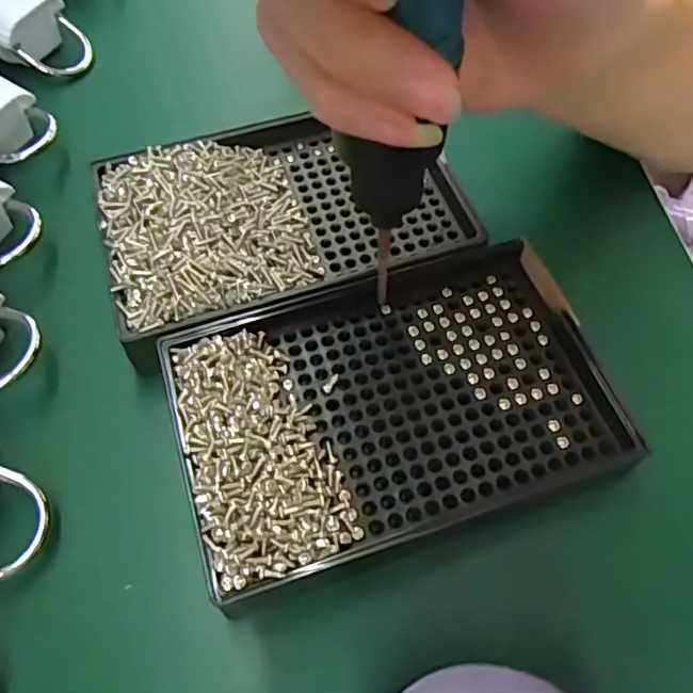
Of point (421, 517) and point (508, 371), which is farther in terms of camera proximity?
point (508, 371)

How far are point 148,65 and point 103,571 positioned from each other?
697mm

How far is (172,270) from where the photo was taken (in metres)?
0.21

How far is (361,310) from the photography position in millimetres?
219

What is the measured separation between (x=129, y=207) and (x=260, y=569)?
0.14 meters

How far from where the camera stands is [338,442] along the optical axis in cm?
19.3

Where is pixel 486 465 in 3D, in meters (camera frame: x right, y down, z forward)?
(0.044, 0.037, 0.190)

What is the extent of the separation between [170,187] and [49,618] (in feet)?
0.51

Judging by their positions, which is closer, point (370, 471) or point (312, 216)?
point (370, 471)

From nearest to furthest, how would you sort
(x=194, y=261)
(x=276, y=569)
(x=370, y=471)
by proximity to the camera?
(x=276, y=569) < (x=370, y=471) < (x=194, y=261)

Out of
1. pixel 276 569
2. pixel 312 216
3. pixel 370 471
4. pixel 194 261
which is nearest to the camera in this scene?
pixel 276 569

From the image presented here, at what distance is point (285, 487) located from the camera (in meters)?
0.18

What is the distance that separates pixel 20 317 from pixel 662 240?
277 millimetres

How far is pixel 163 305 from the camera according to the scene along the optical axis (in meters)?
0.20

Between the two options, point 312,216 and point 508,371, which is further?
point 312,216

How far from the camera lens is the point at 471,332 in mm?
213

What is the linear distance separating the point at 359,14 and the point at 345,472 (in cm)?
12.6

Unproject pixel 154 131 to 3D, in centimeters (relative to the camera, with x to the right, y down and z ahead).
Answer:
(-25.7, -28.7, 80.9)

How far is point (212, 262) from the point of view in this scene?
0.698ft

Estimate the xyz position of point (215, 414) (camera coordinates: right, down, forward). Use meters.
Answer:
(-0.040, 0.021, 0.187)

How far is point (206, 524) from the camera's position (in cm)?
17.0

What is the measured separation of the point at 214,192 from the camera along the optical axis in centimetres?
23.3
